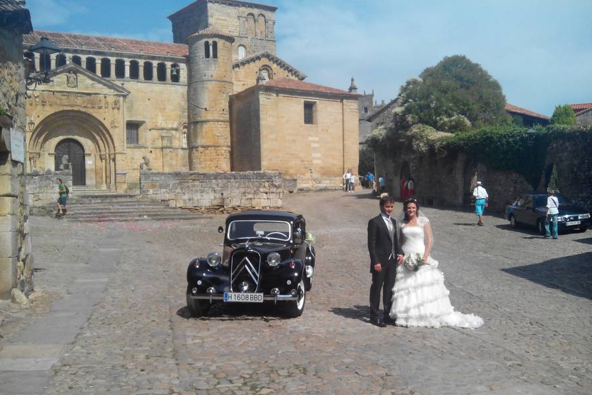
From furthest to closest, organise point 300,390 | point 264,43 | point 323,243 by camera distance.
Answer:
point 264,43 → point 323,243 → point 300,390

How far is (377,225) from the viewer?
7.59 m

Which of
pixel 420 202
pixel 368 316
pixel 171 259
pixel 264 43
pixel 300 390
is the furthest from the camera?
pixel 264 43

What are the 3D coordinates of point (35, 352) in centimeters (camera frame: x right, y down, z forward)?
(-287, 171, 628)

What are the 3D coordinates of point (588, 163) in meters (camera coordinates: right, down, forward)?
(10.58, -1.25, 20.67)

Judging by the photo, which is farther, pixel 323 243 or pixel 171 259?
pixel 323 243

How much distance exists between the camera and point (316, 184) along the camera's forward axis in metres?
39.8

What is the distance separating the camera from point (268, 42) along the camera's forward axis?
50.4 metres

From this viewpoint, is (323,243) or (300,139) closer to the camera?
(323,243)

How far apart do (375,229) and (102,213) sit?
59.6 ft

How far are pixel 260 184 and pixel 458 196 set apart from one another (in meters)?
9.49

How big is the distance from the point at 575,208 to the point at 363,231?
6886 mm

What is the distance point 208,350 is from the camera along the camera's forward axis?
6.38 metres

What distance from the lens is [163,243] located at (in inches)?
684

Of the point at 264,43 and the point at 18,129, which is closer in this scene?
the point at 18,129

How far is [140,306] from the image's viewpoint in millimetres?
8952

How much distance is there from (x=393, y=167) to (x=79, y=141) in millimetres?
19782

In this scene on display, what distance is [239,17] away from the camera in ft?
161

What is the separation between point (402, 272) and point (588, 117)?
34701 mm

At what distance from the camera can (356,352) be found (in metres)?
6.19

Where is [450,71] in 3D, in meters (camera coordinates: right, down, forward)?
(8.61, -6.99, 31.70)

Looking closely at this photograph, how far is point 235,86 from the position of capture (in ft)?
146

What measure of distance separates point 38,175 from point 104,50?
19455 mm
